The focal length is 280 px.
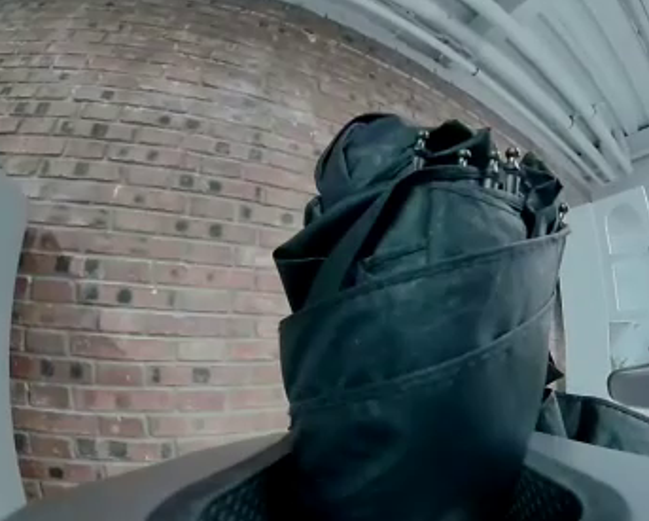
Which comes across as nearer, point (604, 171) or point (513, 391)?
point (513, 391)

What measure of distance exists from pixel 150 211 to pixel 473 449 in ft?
2.606

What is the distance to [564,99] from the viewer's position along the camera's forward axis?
1.253m

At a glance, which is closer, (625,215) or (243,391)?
(243,391)

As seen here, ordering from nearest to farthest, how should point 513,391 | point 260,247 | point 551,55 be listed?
1. point 513,391
2. point 260,247
3. point 551,55

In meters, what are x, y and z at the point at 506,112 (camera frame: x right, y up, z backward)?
(1.064, 0.951, -1.460)

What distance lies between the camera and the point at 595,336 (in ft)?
3.320

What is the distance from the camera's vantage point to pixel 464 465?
56mm

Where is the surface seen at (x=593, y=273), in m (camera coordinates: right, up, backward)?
(1.363, -0.031, -1.076)

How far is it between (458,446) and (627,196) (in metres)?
1.745

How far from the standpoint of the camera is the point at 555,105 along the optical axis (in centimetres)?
125.9

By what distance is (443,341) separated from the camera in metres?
0.062

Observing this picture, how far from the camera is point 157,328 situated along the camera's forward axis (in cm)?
62.5

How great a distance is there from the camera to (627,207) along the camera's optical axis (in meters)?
0.945

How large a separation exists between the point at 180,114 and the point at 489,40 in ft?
4.407

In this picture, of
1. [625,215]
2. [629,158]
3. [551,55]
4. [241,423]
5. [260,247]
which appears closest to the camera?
[241,423]

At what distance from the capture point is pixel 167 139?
729 millimetres

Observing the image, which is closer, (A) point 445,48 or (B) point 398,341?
(B) point 398,341

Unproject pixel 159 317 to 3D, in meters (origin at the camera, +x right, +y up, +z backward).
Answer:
(-0.383, -0.122, -0.633)

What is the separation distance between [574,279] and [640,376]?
60.66 inches

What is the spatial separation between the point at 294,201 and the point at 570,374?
1.593 m

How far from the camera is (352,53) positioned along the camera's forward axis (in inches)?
42.19

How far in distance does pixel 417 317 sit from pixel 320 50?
4.116ft
